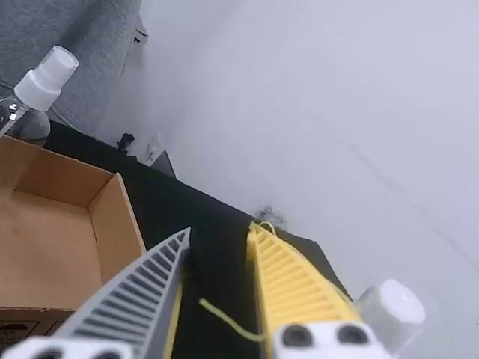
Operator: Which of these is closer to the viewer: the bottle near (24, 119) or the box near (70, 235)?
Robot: The bottle is closer to the camera.
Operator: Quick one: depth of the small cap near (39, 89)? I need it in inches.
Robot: The small cap near (39, 89) sits about 9.2 inches away.
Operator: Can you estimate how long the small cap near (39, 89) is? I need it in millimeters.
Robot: It comes to about 47 millimeters.
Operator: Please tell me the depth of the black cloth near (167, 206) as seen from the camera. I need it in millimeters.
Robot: About 497 millimeters.
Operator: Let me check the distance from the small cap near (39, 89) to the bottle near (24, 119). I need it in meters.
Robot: The distance is about 0.025 meters.
